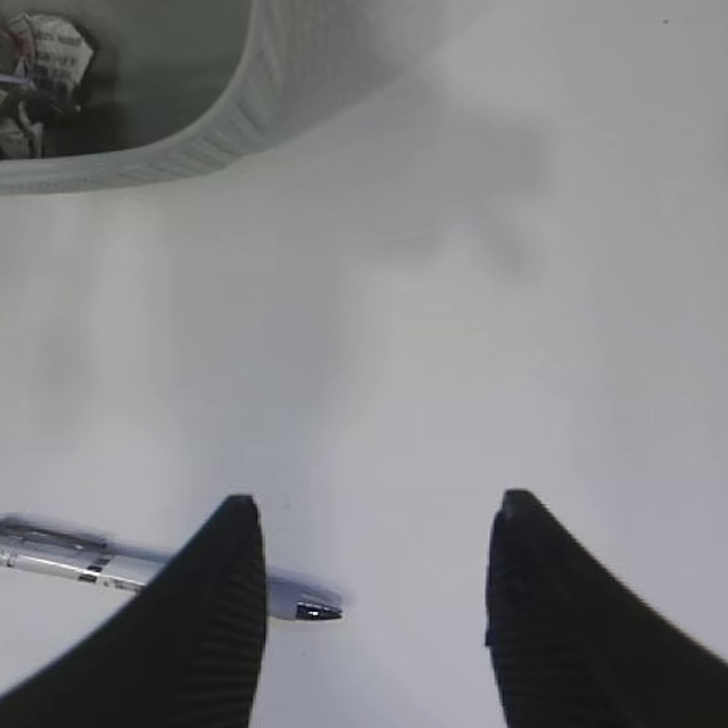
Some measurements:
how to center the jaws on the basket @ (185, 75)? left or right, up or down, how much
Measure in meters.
Left by 0.064m, then up by 0.047m
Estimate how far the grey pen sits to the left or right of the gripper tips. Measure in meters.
Left by 0.125m
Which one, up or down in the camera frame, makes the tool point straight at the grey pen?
Down
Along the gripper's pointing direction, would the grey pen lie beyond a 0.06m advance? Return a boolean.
True
